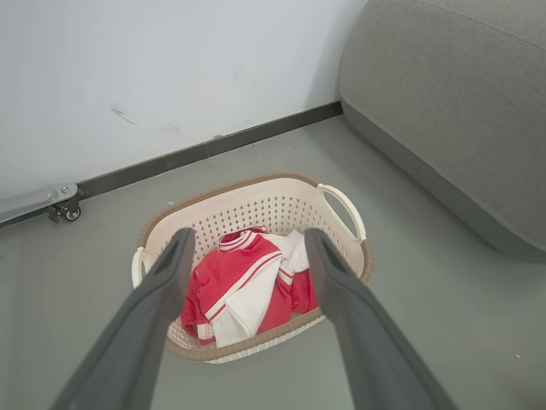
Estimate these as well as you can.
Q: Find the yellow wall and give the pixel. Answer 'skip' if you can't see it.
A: skip
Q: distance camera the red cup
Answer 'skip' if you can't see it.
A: skip
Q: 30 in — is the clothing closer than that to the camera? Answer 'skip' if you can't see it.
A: yes
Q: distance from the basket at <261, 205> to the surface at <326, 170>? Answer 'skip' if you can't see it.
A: approximately 10 in
